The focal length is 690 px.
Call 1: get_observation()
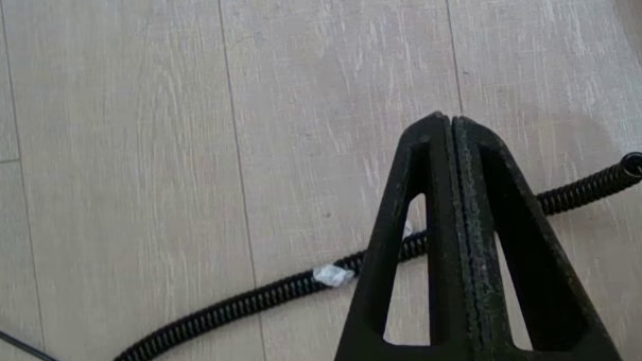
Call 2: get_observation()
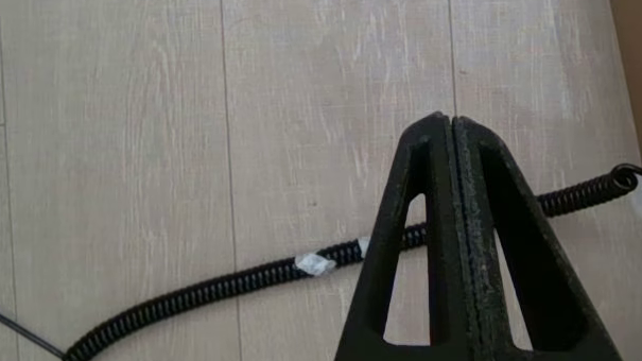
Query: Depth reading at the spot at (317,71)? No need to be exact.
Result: 624 mm.
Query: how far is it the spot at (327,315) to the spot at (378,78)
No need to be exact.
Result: 218 mm.
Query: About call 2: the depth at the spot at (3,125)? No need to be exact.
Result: 648 mm.
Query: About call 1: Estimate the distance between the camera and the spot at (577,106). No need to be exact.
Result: 601 mm.
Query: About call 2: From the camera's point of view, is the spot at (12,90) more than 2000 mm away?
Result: No.
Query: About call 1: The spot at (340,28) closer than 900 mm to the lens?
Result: Yes.
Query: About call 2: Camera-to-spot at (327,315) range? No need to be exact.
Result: 624 mm.
